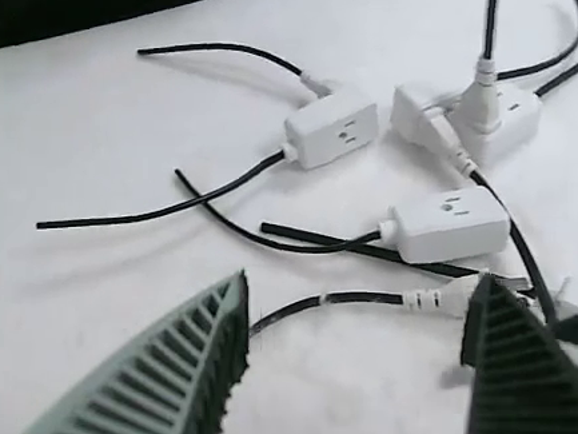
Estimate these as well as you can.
Question: Between point <7, 192> and point <331, 318>, which is at greater depth?
1: point <7, 192>
2: point <331, 318>
Answer: 1

Question: Between point <375, 24> and point <545, 187>, which is at greater depth?
1: point <375, 24>
2: point <545, 187>
Answer: 1

Question: Between point <28, 415> and point <511, 103>, which is at greater depth?
1: point <28, 415>
2: point <511, 103>
Answer: 2

Question: What's the 3D distance point <28, 415> to point <511, 103>?
1: 240 millimeters
2: 140 millimeters
3: 81 millimeters
Answer: 1

Question: What depth does the camera see point <256, 140> at?
1: 292 millimeters
2: 165 millimeters
Answer: 1

Question: How far off is point <545, 187> from point <331, 318>?
1: 172 millimeters
2: 74 millimeters
3: 113 millimeters
4: 49 millimeters
Answer: 3

